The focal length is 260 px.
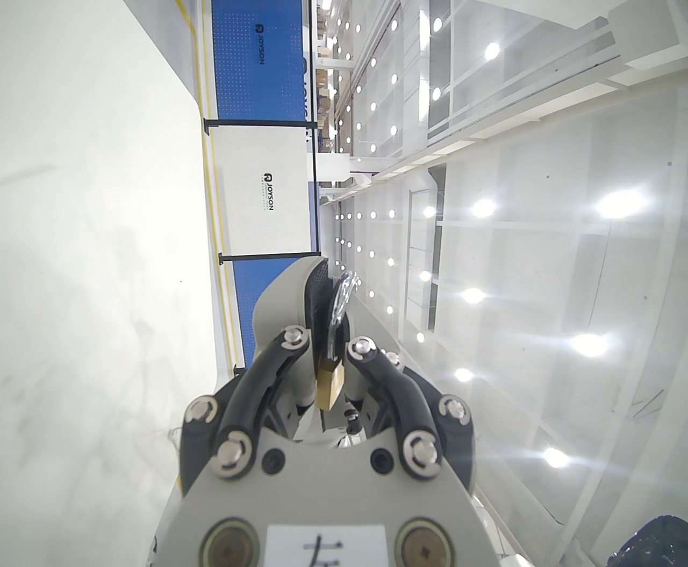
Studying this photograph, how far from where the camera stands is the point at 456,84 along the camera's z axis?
12.872 feet

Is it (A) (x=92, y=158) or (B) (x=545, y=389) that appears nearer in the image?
(A) (x=92, y=158)

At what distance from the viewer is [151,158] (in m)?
0.30

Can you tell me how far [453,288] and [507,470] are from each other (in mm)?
3214

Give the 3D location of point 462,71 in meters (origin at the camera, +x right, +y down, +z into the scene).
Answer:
(1.996, -3.321, 3.796)

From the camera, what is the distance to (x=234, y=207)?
9.209ft

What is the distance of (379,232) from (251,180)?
15.667ft

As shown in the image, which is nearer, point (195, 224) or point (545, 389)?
point (195, 224)

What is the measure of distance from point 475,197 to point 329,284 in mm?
4984

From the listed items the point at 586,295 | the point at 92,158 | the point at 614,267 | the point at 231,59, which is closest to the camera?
the point at 92,158

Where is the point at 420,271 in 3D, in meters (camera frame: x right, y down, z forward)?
(1.944, -0.277, 5.778)

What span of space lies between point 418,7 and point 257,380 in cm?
672.1

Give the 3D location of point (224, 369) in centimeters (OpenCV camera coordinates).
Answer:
(-125.8, 98.0, 291.3)

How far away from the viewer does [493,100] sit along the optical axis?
339.0cm

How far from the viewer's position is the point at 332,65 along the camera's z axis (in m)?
6.10

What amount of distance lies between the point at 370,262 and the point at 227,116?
18.153 ft

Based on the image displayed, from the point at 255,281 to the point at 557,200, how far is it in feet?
12.89

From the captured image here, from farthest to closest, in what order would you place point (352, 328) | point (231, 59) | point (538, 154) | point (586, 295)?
point (538, 154), point (586, 295), point (231, 59), point (352, 328)

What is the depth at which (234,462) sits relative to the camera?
57 millimetres

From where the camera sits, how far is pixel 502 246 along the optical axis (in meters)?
3.90

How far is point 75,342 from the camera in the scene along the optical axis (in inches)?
7.46

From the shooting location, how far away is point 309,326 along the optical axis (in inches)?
4.23

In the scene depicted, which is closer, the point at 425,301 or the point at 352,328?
the point at 352,328
